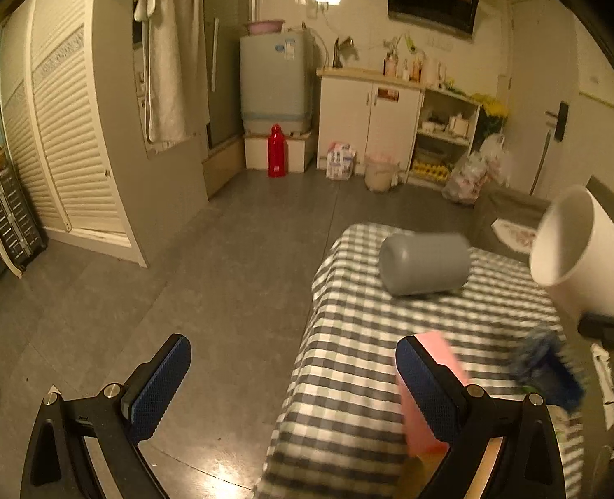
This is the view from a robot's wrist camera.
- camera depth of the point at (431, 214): 149.7 cm
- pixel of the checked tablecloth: (363, 334)
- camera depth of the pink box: 15.0 cm
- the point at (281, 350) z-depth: 75.3 cm
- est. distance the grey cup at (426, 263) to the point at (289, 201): 129.5 cm
